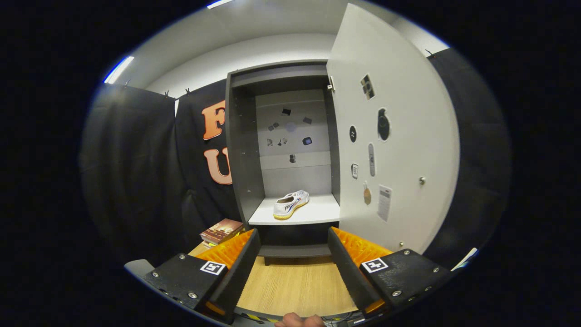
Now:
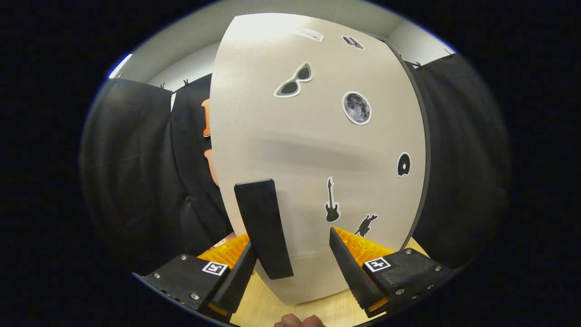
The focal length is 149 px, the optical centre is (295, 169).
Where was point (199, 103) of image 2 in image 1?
[199, 110]
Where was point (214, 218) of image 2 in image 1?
[210, 209]
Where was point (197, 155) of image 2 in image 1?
[198, 155]
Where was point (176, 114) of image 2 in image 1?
[179, 119]
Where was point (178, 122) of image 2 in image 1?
[181, 127]
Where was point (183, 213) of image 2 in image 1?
[184, 204]
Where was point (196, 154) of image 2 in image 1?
[197, 154]
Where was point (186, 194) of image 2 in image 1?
[188, 188]
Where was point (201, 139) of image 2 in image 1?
[201, 142]
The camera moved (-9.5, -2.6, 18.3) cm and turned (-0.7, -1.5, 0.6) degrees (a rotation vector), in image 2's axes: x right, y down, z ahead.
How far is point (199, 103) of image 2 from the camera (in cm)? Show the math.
Match in image 1: (199, 110)
Lens distortion: too large to triangulate
Depth by eye ≈ 76.1 cm
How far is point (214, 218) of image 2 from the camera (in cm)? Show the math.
Match in image 1: (210, 209)
Lens distortion: too large to triangulate
Depth by eye ≈ 80.8 cm
